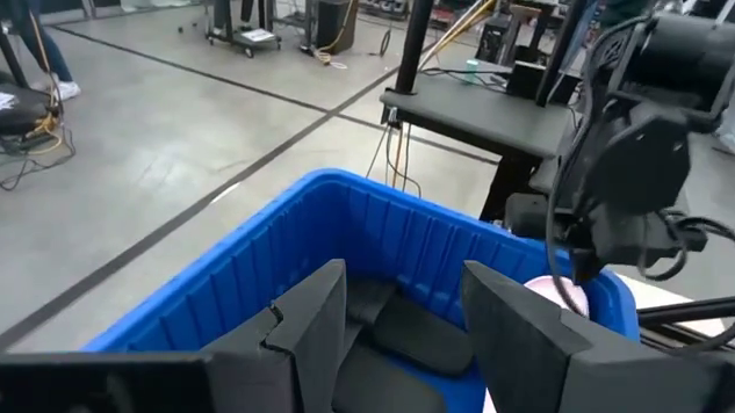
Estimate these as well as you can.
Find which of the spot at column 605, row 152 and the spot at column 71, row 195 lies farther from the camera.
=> The spot at column 71, row 195.
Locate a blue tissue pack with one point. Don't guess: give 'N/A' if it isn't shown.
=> N/A
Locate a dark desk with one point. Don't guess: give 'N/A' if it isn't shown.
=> column 483, row 114
